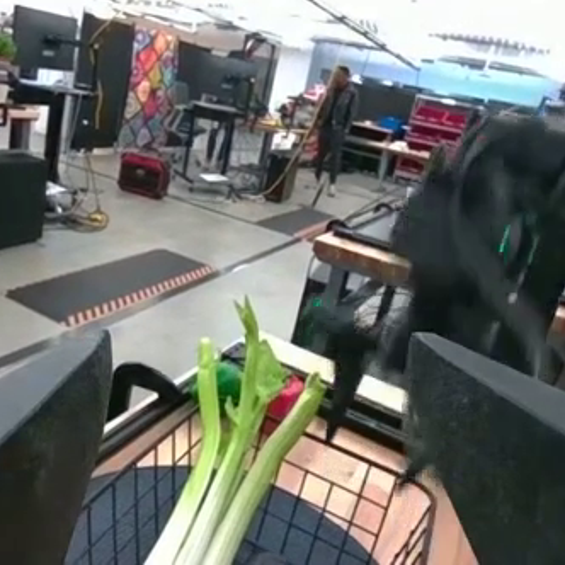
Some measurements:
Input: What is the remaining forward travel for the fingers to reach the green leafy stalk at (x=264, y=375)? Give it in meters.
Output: About 0.364 m
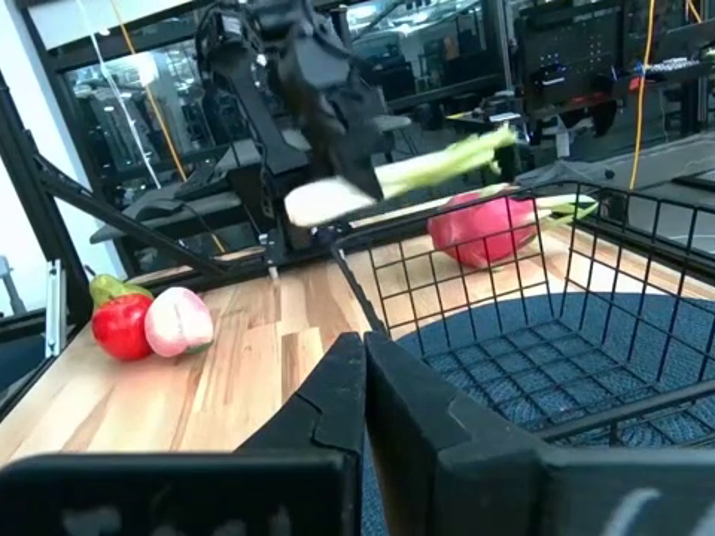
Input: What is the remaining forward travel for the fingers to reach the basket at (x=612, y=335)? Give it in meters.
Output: About 0.260 m
